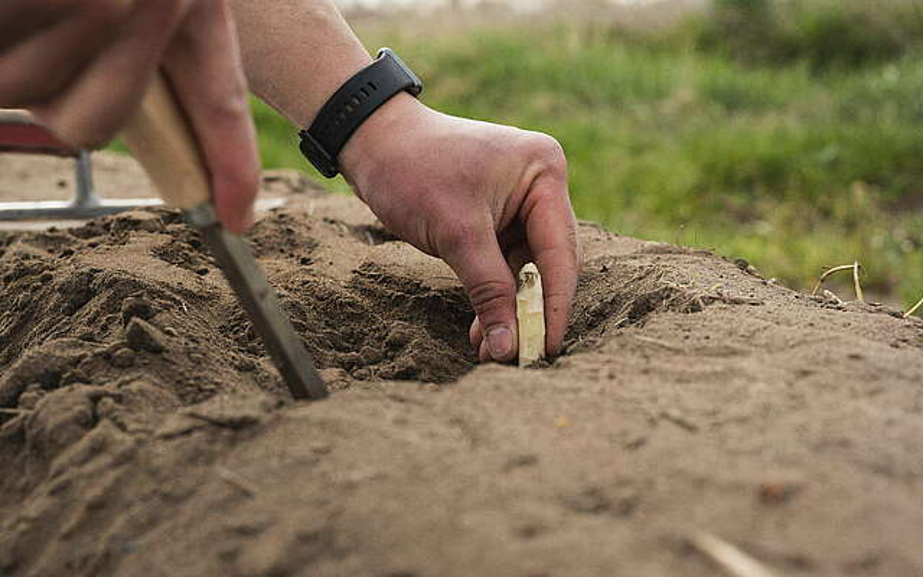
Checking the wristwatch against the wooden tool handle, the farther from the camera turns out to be the wristwatch.
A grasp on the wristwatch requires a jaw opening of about 2.1 centimeters.
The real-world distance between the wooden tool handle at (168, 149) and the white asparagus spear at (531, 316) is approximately 21.0 centimeters.
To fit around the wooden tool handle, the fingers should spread 2.3 centimeters.
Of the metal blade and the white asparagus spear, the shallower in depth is the metal blade.
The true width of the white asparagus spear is 1.3 centimeters.
